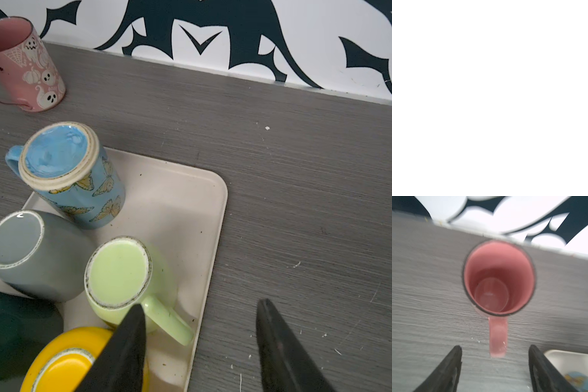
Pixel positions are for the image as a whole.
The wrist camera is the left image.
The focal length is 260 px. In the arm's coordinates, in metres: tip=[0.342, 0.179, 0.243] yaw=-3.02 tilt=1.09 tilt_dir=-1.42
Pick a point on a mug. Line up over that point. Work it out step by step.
Mug: pixel (18, 62)
Where the gripper would land: (218, 346)
Error right in the image ≈ -0.287 m
Error up in the image ≈ 0.321 m
Image right, in the arm's axes = (cos(yaw), sin(yaw)) = (cos(-3.02), sin(-3.02)) = (-0.993, -0.121)
Image up, in the arm's axes = (-sin(yaw), cos(yaw)) = (0.121, -0.993)
Move = error right · image right + error up · image up = -0.287 · (-0.993, -0.121) + 0.321 · (0.121, -0.993) = (0.324, -0.284) m
Goal = tip + move = (0.342, 0.179) + (0.324, -0.284) = (0.666, -0.105) m
Distance to move = √(0.324² + (-0.284)²) = 0.431 m
Lined up before moving (within 0.02 m)? 0.431 ≥ 0.02, so no
